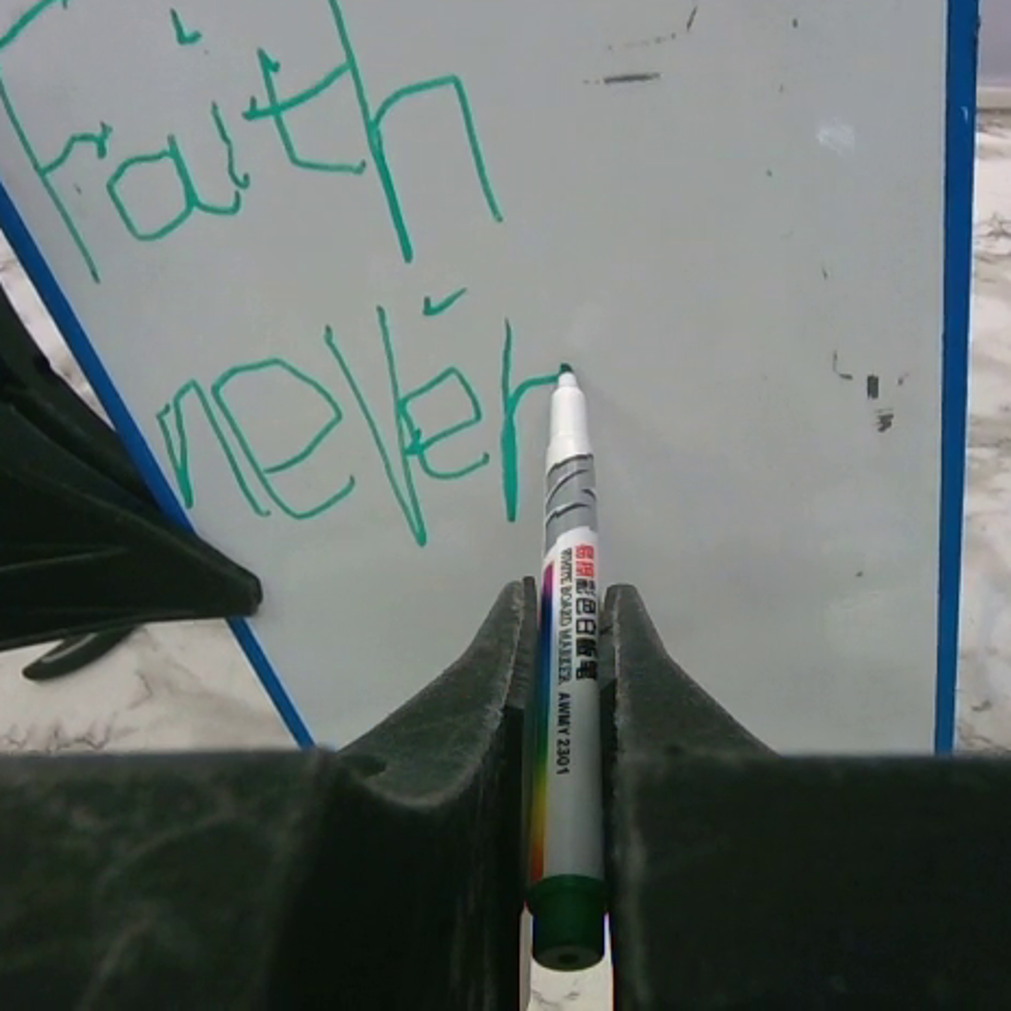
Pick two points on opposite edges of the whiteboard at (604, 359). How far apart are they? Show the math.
Real size: about 21.0 cm
Edge pixels: (81, 359), (964, 359)
Size in pixels = 964 - 81 = 883 px
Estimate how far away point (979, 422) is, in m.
0.388
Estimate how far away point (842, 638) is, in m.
0.246
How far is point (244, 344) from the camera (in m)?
0.202
